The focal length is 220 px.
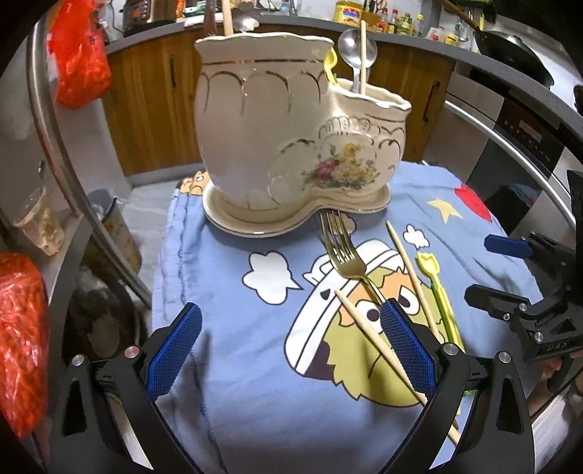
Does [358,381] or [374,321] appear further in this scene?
[374,321]

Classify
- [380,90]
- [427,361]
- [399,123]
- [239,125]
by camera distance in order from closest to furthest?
1. [427,361]
2. [239,125]
3. [399,123]
4. [380,90]

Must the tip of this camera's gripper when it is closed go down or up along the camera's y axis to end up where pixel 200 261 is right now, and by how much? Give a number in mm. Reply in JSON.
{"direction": "up", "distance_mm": 19}

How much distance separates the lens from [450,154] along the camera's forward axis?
19.38 inches

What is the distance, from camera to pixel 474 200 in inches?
10.83

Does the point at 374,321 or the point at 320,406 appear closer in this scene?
the point at 320,406

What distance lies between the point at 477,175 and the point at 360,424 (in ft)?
2.02

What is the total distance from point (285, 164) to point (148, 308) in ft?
1.96

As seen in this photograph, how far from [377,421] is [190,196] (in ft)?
0.81

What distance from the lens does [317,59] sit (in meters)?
0.09

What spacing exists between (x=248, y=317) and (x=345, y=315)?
0.222 ft

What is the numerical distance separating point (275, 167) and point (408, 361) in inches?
4.77

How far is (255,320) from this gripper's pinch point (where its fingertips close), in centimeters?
3.2

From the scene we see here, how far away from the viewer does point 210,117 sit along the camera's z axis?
104mm

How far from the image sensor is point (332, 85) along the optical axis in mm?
129

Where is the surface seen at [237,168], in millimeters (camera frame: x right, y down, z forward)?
(-32, -43, 125)

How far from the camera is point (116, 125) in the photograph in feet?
2.23

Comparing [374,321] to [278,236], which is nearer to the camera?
[374,321]

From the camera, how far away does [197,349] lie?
0.12 metres

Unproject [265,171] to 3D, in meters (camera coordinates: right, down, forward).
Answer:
(-0.016, -0.040, 0.126)

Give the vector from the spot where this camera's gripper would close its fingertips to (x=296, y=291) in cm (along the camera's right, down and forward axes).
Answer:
(0.3, 0.2, 2.9)

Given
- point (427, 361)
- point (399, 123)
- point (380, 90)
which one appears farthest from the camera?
point (380, 90)

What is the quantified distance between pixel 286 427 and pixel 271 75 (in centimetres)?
19.0

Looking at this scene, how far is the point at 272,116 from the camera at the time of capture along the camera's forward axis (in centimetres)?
10.3

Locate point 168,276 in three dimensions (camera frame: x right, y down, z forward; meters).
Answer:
(-0.092, 0.026, 0.148)

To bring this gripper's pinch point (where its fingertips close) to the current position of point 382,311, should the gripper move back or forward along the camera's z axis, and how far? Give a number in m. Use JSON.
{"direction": "back", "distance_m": 0.022}

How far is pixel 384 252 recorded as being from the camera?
191mm
